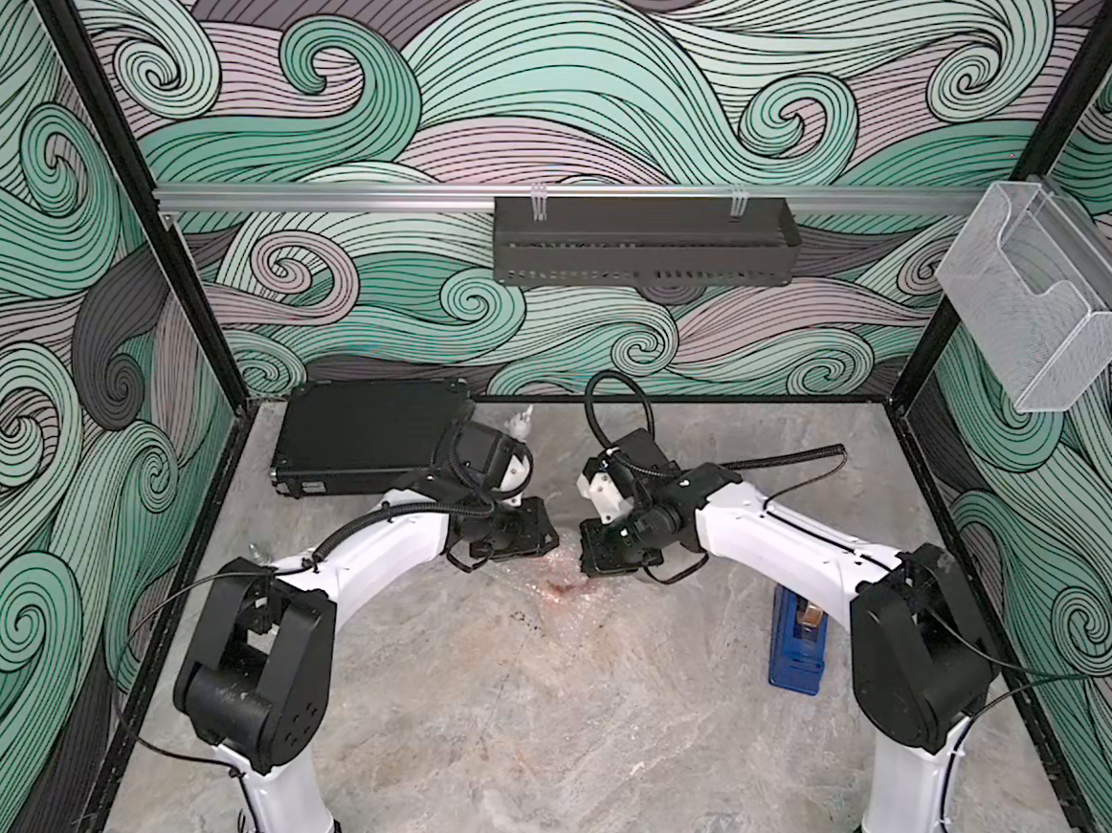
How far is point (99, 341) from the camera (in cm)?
88.8
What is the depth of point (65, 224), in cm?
82.6
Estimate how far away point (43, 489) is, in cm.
79.4
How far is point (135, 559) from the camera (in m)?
0.968
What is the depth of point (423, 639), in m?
0.949
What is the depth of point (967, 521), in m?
1.103
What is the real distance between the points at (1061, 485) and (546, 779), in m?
0.761
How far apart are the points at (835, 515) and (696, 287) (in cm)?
42.2
